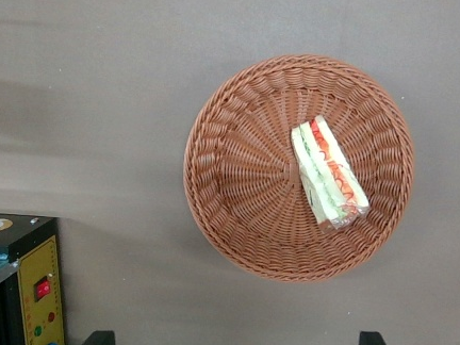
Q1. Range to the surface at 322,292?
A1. 24.0 in.

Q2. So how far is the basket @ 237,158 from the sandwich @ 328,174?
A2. 5.5 in.

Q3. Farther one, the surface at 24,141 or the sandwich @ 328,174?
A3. The surface at 24,141.

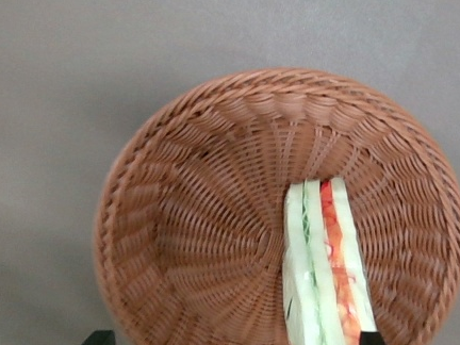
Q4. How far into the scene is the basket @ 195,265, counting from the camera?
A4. 14.6 in.

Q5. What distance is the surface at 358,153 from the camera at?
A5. 13.2 in.

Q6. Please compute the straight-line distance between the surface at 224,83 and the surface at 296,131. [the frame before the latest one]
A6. 4.4 in.

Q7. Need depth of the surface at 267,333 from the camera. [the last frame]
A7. 15.0 in.

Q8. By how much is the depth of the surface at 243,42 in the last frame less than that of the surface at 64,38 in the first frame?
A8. 9.5 in.

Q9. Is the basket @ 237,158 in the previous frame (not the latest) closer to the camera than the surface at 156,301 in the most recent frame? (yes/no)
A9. No.

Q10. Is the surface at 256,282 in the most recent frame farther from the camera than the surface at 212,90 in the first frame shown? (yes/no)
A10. No.

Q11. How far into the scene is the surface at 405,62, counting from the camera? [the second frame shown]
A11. 12.8 in.

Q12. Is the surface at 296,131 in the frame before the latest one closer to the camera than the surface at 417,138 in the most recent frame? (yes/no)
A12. No.

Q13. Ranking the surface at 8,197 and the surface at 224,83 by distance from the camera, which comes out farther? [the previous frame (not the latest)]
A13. The surface at 8,197.

